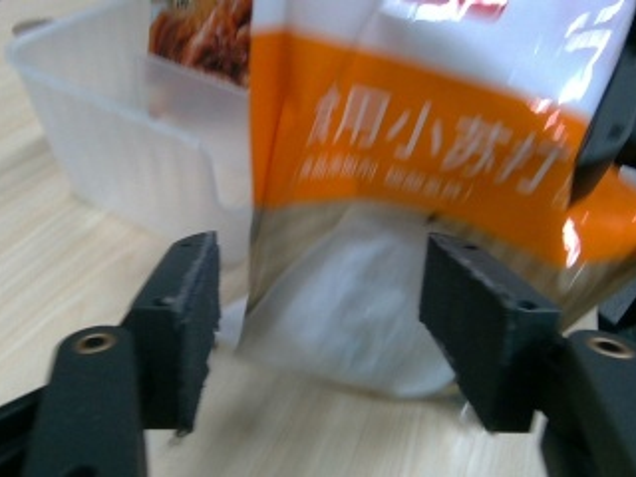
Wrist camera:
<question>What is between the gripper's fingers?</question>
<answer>An orange and white food packet</answer>
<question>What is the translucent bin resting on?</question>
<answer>A light wood-look surface</answer>
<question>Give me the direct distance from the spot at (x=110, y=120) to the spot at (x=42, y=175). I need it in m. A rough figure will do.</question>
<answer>roughly 0.12 m</answer>
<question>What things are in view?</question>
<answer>An orange and white packet with Chinese writing, a translucent plastic bin, something with a reddish-brown food picture, black gripper fingers and a light wood-look surface.</answer>
